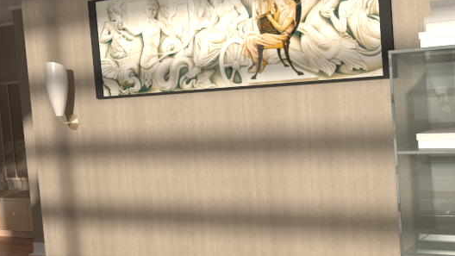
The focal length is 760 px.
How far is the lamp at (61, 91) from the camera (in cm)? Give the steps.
Opposite edges: (55, 62), (70, 129)
Actual span ≈ 35.1 cm
Span in pixels = √((70 − 55)² + (129 − 62)²) = 69 px
Depth = focal length × actual span / span in pixels = 760 × 35.1 / 69 = 386.6 cm
